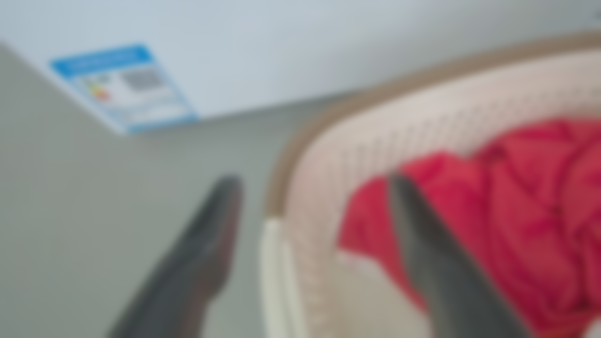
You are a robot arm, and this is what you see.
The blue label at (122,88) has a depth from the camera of 29.7 centimeters.
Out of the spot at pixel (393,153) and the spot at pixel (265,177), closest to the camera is the spot at pixel (393,153).
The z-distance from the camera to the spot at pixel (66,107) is 42.1 centimeters.
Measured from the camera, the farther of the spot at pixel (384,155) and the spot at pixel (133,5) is the spot at pixel (384,155).
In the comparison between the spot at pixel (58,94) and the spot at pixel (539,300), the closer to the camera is the spot at pixel (539,300).
